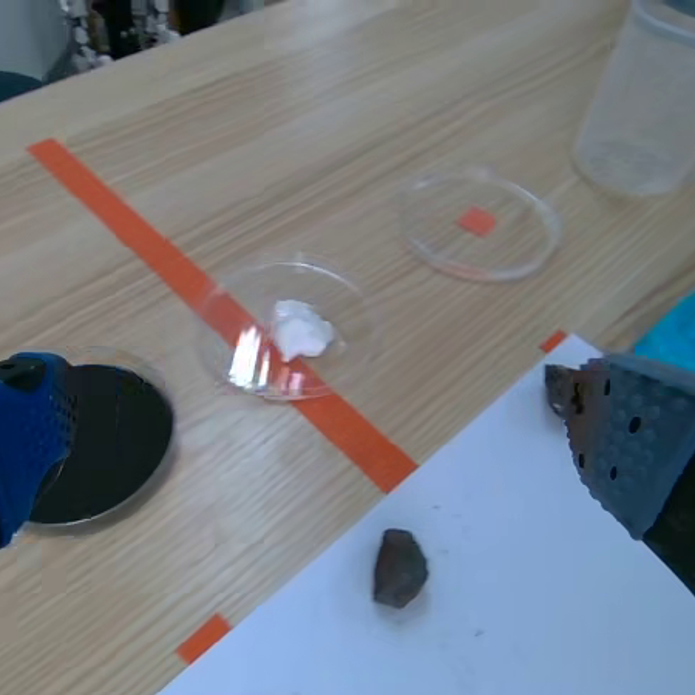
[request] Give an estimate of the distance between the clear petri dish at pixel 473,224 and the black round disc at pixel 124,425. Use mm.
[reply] 232mm.
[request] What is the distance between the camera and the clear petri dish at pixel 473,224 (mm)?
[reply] 354mm.
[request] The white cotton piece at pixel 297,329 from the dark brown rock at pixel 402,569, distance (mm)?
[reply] 120mm.
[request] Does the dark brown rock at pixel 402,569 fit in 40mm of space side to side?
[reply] Yes.
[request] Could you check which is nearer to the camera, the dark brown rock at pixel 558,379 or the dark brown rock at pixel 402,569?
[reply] The dark brown rock at pixel 402,569.
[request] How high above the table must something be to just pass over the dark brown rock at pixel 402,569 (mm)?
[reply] 20mm.
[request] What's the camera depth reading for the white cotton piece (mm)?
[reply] 285mm.
